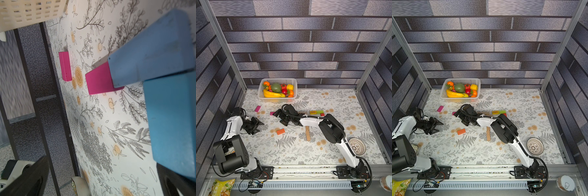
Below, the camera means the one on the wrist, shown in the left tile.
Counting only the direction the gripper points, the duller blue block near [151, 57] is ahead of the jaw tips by 0.5in.
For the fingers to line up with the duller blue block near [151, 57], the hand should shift 1.3in to the right.
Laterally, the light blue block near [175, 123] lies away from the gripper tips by 1.8in to the right.
